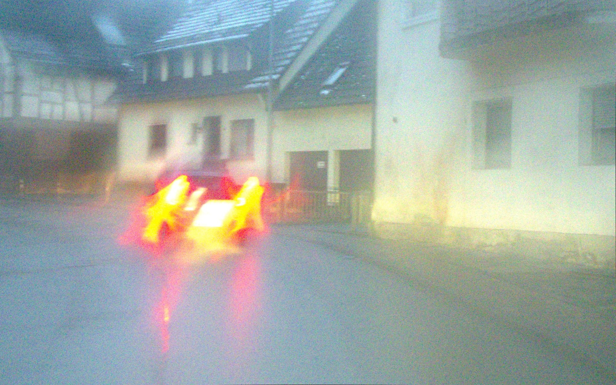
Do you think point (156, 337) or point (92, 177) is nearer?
point (156, 337)

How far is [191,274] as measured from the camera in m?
19.7

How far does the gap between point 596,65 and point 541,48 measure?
1.01 metres

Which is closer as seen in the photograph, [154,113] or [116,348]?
[116,348]

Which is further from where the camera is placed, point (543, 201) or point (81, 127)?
point (81, 127)

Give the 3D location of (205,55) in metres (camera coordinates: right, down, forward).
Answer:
(-3.61, -4.78, 39.72)

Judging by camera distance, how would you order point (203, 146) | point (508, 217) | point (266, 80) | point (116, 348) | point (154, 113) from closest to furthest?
point (116, 348) → point (508, 217) → point (266, 80) → point (203, 146) → point (154, 113)

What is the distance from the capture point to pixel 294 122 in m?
34.9

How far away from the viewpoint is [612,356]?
29.4 ft

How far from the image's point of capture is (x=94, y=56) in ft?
147

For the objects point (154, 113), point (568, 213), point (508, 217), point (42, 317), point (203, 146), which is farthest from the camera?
point (154, 113)

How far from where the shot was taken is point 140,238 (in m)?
19.6

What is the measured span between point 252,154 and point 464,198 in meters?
16.9

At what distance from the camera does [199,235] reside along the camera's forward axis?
1966cm

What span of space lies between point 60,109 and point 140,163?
4033 mm

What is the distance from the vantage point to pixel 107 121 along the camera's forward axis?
148 ft

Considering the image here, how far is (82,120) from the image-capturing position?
146 ft

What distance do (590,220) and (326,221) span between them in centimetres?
1319

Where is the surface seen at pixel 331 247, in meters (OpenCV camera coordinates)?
(0.50, 1.11, 20.97)

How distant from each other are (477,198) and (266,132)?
17087mm

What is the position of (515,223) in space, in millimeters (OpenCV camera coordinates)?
(3536, 587, 18520)

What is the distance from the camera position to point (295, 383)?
7.89 meters

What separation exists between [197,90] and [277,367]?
3117cm
